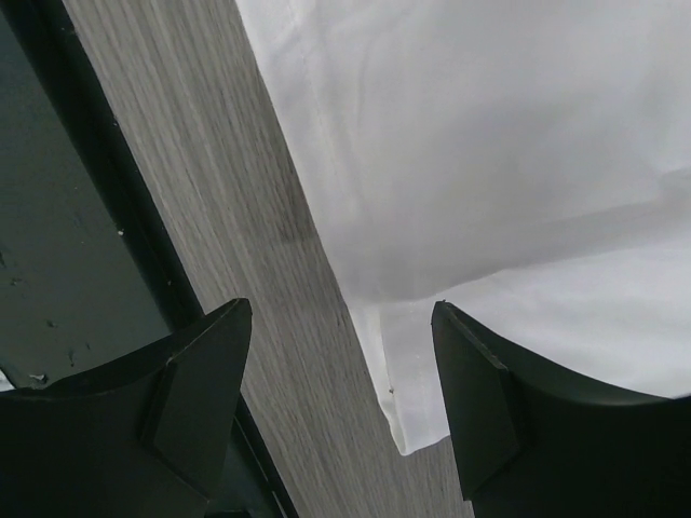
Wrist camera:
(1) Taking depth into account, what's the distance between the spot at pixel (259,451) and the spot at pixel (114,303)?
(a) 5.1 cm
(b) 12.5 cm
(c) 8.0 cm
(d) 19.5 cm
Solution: (b)
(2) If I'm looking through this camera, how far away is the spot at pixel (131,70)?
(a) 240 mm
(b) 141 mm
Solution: (b)
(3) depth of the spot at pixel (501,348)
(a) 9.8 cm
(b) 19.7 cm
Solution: (a)
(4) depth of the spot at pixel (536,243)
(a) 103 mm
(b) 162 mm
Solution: (b)
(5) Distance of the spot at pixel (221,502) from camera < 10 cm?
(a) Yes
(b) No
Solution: (b)
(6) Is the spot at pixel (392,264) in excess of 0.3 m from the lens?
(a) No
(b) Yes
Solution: (a)
